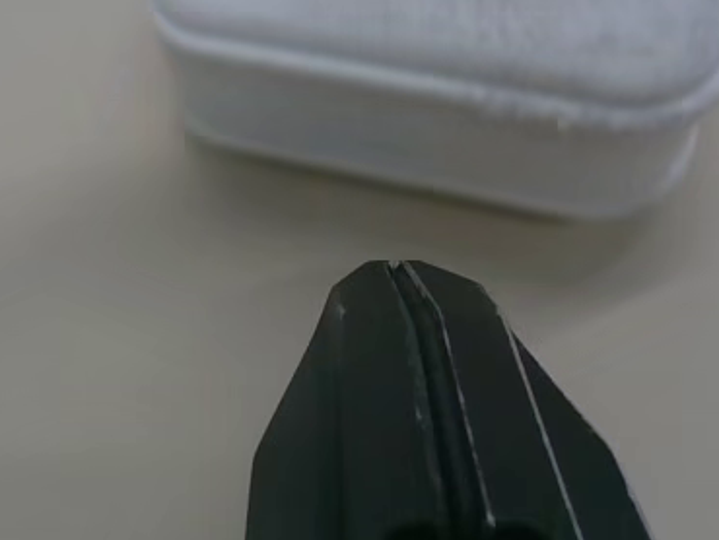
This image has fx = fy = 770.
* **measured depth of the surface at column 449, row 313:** 2.9 in
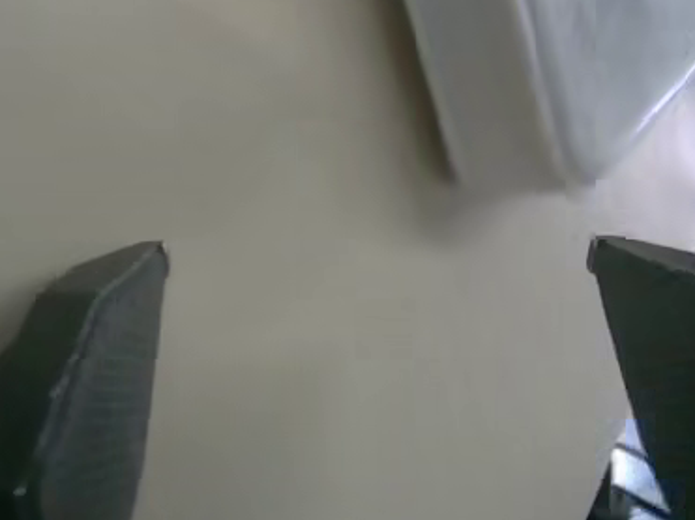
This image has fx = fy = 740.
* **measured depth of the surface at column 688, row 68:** 7.3 in
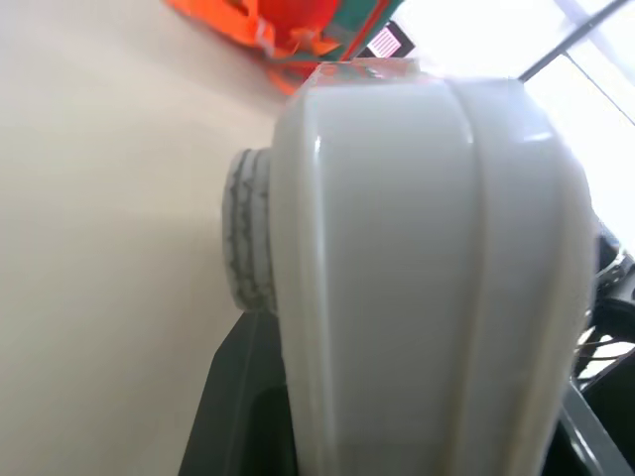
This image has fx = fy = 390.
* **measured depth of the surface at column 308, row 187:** 2.0 in
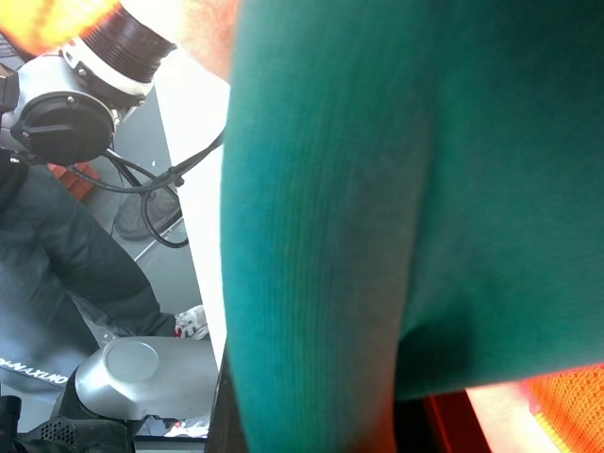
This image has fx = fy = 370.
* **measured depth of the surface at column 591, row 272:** 2.2 in
